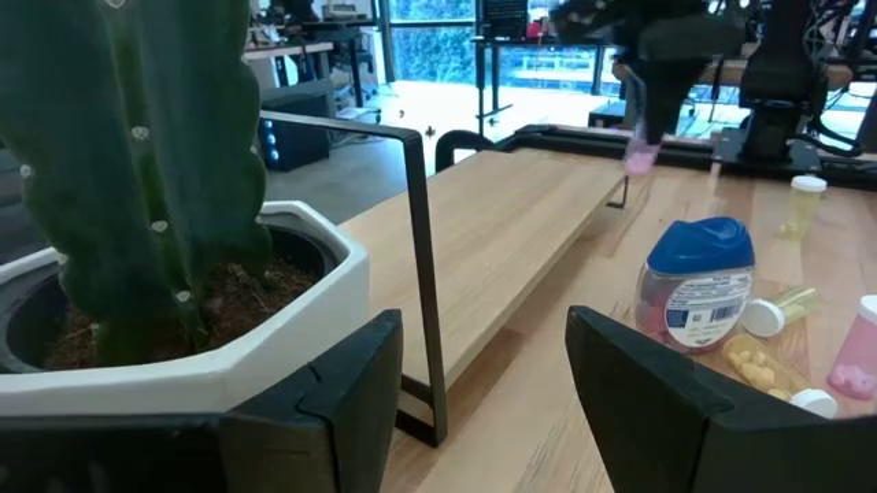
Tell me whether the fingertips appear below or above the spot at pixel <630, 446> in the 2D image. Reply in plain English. In the 2D image, the fingertips are above the spot at pixel <630, 446>.
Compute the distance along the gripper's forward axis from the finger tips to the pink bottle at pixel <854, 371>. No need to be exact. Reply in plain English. Ignoring sideways offset, the pink bottle at pixel <854, 371> is ahead of the fingertips along the gripper's axis by 14 cm.
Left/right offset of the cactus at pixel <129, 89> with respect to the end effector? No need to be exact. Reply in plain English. In the left-right direction, the cactus at pixel <129, 89> is displaced from the claw by 9 cm to the left.
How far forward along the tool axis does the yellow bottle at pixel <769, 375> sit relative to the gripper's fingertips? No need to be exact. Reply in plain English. Depth-wise, along the approach, the yellow bottle at pixel <769, 375> lies in front of the fingers by 14 cm.
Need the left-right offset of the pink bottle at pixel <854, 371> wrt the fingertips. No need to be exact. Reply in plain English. I need to move sideways to line up with the pink bottle at pixel <854, 371>, and the move is 25 cm to the right.
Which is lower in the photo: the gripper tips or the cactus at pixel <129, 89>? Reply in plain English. In the photo, the gripper tips appear lower than the cactus at pixel <129, 89>.
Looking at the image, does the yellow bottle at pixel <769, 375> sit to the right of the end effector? yes
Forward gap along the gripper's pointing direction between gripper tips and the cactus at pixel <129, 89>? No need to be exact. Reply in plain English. Along where the gripper points, the separation between its tips and the cactus at pixel <129, 89> is 2 cm.
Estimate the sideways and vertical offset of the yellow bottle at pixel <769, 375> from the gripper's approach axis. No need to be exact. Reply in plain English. In the gripper's own frame, pointing the fingers straight at the yellow bottle at pixel <769, 375> calls for a shift of 20 cm to the right and 11 cm down.
